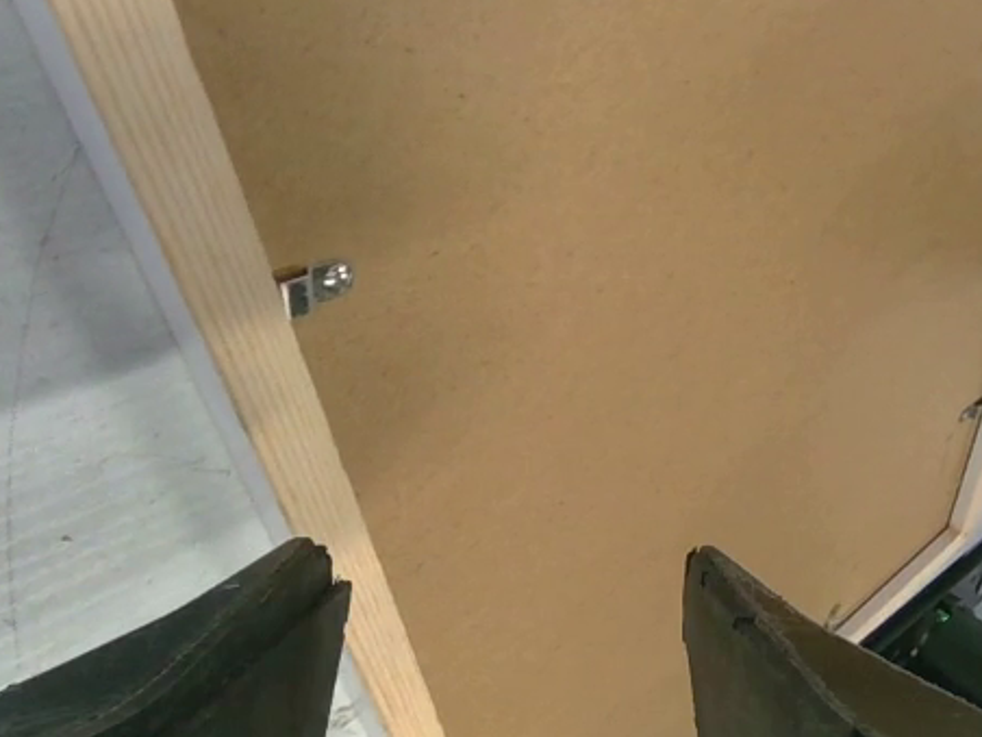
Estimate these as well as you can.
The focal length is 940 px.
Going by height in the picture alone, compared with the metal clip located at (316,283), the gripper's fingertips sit lower.
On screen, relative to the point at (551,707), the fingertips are higher.
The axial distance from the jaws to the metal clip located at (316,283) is 51 mm.
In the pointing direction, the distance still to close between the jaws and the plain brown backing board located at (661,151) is 111 mm.
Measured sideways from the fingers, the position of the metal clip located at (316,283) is 36 mm left.
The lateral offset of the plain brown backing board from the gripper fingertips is 32 mm right.
